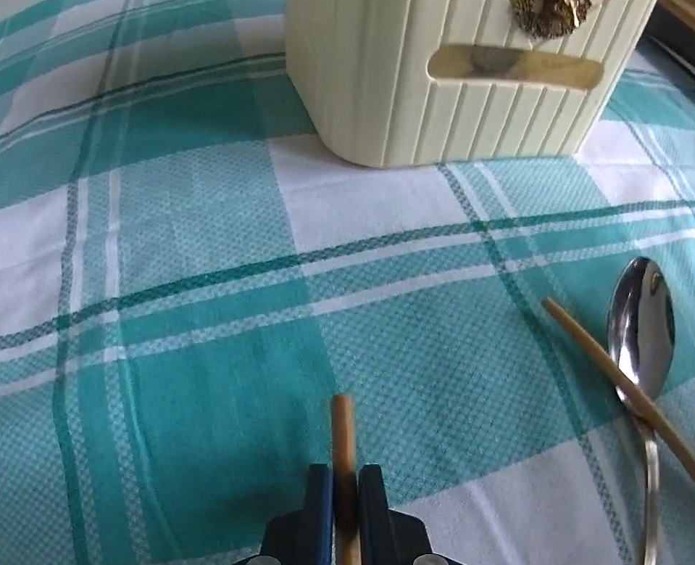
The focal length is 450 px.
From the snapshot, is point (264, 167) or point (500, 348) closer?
point (500, 348)

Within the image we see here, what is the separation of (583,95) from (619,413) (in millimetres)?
154

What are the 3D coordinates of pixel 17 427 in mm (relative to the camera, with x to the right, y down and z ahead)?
(-121, 46, 124)

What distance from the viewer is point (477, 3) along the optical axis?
0.140m

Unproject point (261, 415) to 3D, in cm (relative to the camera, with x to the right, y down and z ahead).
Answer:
(-2.8, 4.2, 13.6)

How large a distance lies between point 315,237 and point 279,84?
0.406ft

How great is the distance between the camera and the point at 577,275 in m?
0.181

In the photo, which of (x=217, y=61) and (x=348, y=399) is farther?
(x=217, y=61)

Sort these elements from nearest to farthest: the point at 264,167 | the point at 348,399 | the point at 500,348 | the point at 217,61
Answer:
the point at 348,399
the point at 500,348
the point at 264,167
the point at 217,61

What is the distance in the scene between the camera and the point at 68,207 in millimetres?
184

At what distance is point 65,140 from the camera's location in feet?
0.704

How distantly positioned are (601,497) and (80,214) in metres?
0.246

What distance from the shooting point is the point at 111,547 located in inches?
4.17

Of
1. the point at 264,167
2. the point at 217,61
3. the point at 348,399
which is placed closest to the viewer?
the point at 348,399

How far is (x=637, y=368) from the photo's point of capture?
148 millimetres

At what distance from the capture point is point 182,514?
11.6 centimetres

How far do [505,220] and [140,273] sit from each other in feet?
0.517

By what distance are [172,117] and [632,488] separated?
27.8 centimetres

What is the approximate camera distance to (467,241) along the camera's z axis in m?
0.184

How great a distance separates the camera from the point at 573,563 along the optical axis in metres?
0.112

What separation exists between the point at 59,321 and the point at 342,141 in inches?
5.64

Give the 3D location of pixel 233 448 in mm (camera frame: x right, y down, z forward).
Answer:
(-36, 51, 129)

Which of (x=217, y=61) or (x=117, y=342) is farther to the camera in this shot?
(x=217, y=61)
